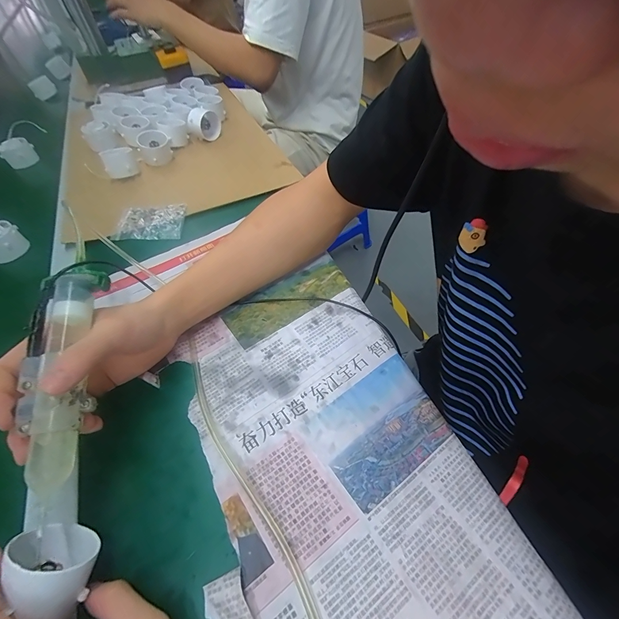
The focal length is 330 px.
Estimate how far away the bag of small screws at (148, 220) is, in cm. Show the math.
Opposite edges: (118, 223), (184, 222)
True span ~ 9.5 cm
Span in the image = sqrt((184 - 118)**2 + (223 - 222)**2) = 66 px
Distance = focal length * true span / span in the image = 330 * 9.5 / 66 = 47.5 cm
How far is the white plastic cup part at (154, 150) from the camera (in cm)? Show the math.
Opposite edges: (154, 129), (154, 166)
True span ~ 6.5 cm
Span in the image = 166 - 129 = 37 px
Distance = focal length * true span / span in the image = 330 * 6.5 / 37 = 58.0 cm
